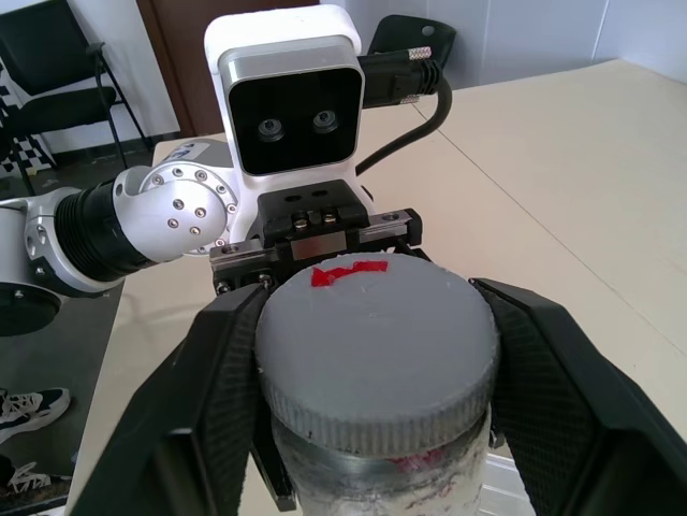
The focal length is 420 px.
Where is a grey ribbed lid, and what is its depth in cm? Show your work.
Position in the image: (378, 362)
Edge pixels: (257, 355), (497, 355)
Apparent size = 497 - 257 = 240 px
Physical size ~ 4.4 cm
Depth = focal length * physical size / apparent size = 420 * 4.4 / 240 = 7.7 cm
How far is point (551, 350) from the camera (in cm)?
6.5
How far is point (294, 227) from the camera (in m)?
0.142
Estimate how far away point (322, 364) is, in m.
0.075
